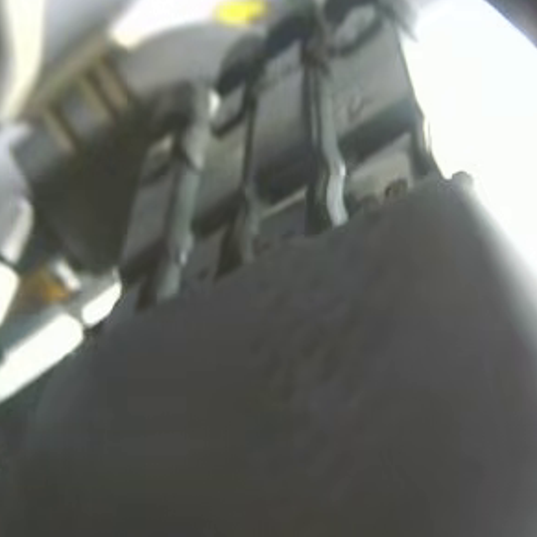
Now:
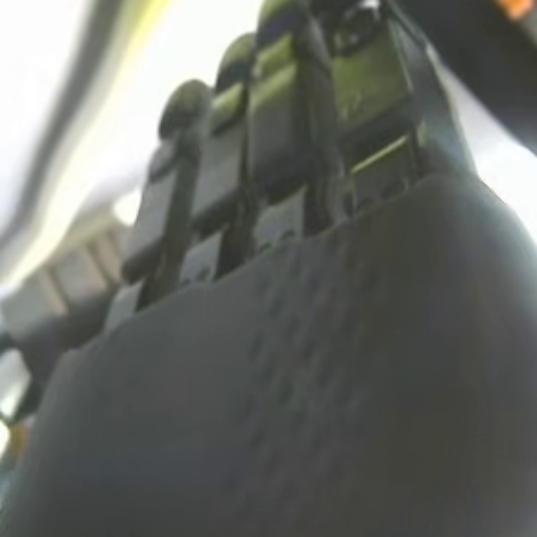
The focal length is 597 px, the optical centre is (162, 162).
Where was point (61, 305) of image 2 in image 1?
[68, 142]
